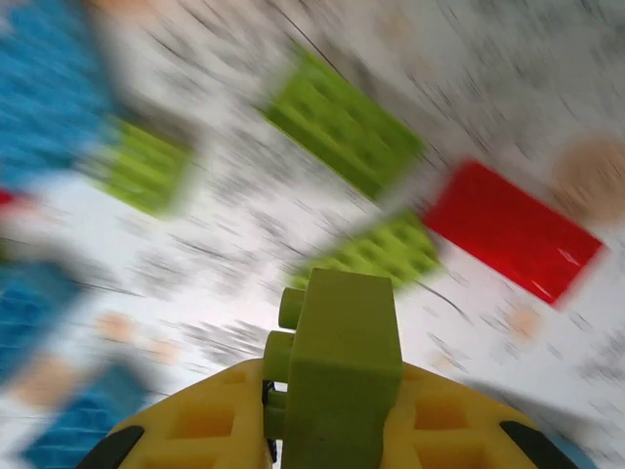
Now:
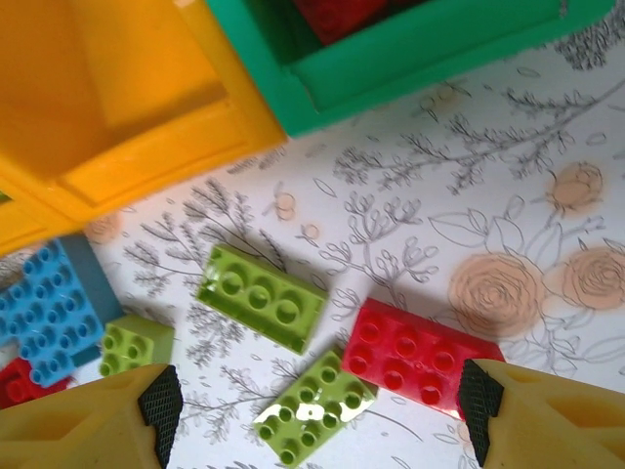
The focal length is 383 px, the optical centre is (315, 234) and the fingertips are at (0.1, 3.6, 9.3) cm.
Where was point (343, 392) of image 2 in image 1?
[410, 256]
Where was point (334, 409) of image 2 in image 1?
[395, 272]
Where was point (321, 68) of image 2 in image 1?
out of view
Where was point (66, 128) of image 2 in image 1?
out of view
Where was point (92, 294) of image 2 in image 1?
[97, 79]
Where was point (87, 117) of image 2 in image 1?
out of view
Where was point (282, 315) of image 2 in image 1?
[364, 156]
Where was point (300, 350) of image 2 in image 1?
[375, 200]
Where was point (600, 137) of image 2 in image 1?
out of view
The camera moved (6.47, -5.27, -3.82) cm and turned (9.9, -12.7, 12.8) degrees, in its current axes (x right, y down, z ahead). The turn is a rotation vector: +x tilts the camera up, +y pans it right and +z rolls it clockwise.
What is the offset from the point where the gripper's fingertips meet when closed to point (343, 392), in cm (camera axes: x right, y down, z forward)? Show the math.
Match in image 1: (410, 256)
Lens distortion: small
With the camera's turn undone = (410, 256) rotated by (-9.9, 12.7, -12.8) degrees = (521, 294)
Disparity in x = 521 - 343 = 178 px
Pixels from centre = 521 - 315 = 206 px
Depth = (focal length · move right - pixels from centre · move ahead) / disparity = (383 · 6.47 - 206 · (-3.82)) / 178 = (2478.01 - (-786.92)) / 178 = 3264.93 / 178 = 18.3 cm
Right of the camera = (x - centre x) · depth / focal length = (343 - 315) · 18.3 / 383 = 1.3 cm
Down from the camera = (y - centre y) · depth / focal length = (392 - 234) · 18.3 / 383 = 7.5 cm
From the fingertips = (right, down, depth) - fingertips = (1.3, 7.5, 18.3) - (0.1, 3.6, 9.3) = (1.2, 3.9, 9.0) cm
Is that point where the fingertips would close? no
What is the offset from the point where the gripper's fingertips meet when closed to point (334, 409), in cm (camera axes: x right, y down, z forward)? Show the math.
Match in image 1: (395, 272)
Lens distortion: small
With the camera's turn undone = (395, 272) rotated by (-9.9, 12.7, -12.8) degrees = (508, 315)
Disparity in x = 508 - 334 = 174 px
Pixels from centre = 508 - 315 = 193 px
Depth = (focal length · move right - pixels from centre · move ahead) / disparity = (383 · 6.47 - 193 · (-3.82)) / 174 = (2478.01 - (-737.26)) / 174 = 3215.27 / 174 = 18.5 cm
Right of the camera = (x - centre x) · depth / focal length = (334 - 315) · 18.5 / 383 = 0.9 cm
Down from the camera = (y - centre y) · depth / focal length = (409 - 234) · 18.5 / 383 = 8.5 cm
From the fingertips = (right, down, depth) - fingertips = (0.9, 8.5, 18.5) - (0.1, 3.6, 9.3) = (0.8, 4.9, 9.2) cm
Is that point where the fingertips would close? no
